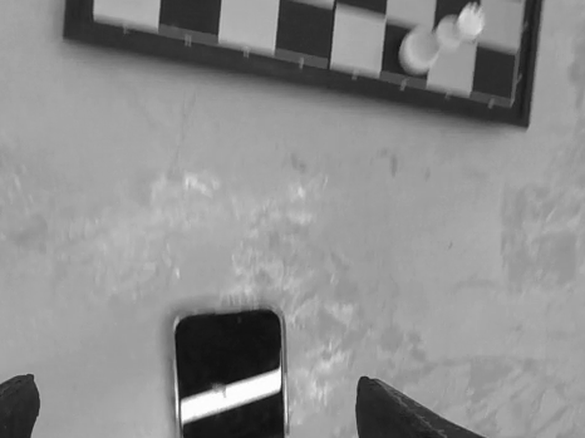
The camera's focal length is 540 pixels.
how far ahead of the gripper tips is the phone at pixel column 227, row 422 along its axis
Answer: 89 mm.
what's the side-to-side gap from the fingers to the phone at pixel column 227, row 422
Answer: Right 10 mm.
